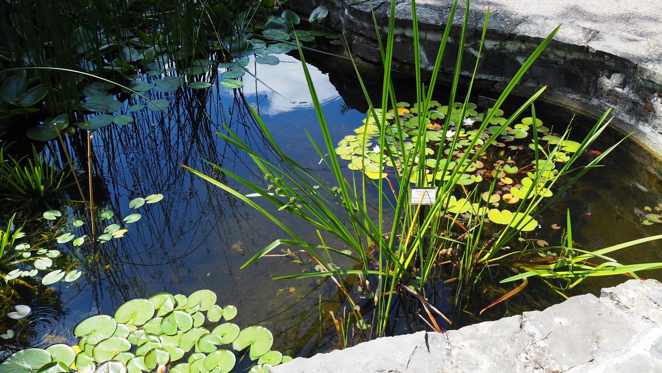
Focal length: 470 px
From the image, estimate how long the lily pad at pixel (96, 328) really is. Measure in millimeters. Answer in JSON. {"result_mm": 131}
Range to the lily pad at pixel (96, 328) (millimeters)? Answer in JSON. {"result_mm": 1396}
